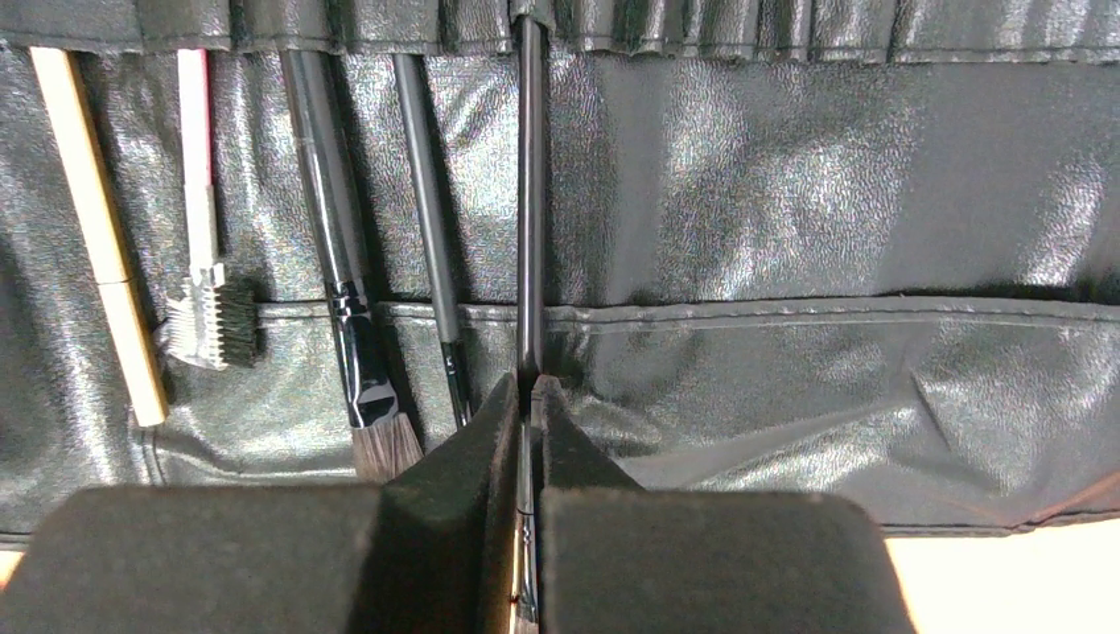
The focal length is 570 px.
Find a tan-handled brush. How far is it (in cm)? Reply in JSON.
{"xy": [64, 95], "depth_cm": 12.9}
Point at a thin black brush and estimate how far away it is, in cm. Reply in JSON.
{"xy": [386, 448], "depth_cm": 15.4}
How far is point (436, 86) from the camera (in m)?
0.126
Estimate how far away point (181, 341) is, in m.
0.150
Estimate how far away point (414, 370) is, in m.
0.151
